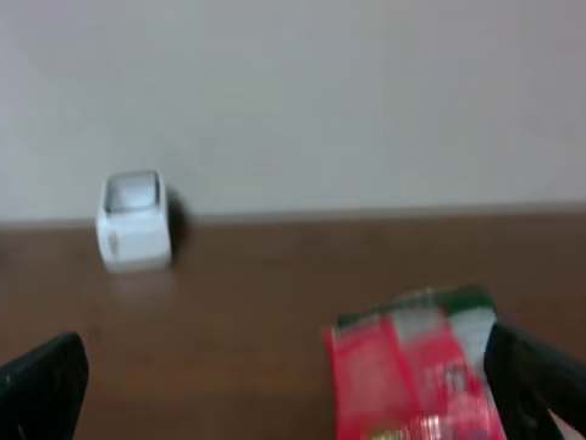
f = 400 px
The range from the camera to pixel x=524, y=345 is 3.3 in.
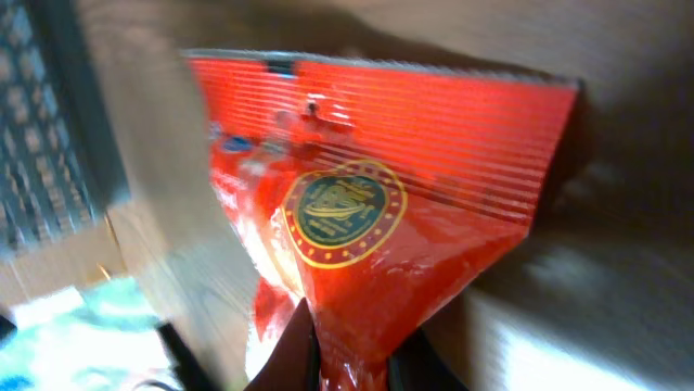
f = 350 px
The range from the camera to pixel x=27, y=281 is 29.8 in.
